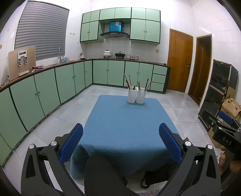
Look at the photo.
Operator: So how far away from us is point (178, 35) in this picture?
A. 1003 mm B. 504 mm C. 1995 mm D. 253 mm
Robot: C
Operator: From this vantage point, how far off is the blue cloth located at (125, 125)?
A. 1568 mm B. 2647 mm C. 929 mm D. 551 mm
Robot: D
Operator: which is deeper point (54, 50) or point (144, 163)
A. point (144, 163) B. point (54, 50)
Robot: B
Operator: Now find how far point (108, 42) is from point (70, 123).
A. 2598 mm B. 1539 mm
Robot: A
